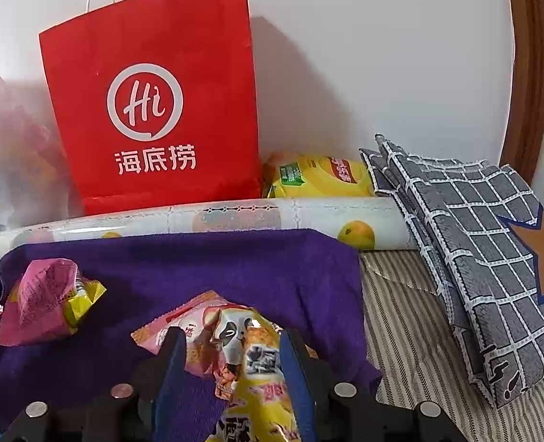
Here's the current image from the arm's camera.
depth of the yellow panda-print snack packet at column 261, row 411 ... 10.2 cm
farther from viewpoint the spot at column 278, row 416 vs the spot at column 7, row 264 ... the spot at column 7, row 264
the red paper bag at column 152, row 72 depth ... 24.3 cm
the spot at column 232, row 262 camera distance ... 26.4 cm
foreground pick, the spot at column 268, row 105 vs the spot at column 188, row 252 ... the spot at column 188, row 252
